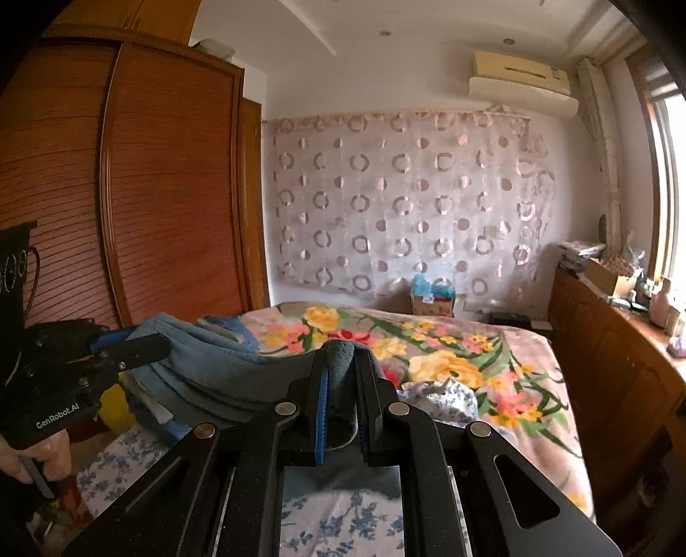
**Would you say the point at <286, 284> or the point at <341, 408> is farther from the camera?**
The point at <286, 284>.

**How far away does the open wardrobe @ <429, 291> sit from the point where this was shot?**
Not in frame.

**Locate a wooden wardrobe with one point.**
<162, 193>

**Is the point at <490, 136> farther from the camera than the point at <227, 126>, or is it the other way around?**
The point at <490, 136>.

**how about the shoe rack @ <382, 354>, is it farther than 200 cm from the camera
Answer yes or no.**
Shoe rack not found.

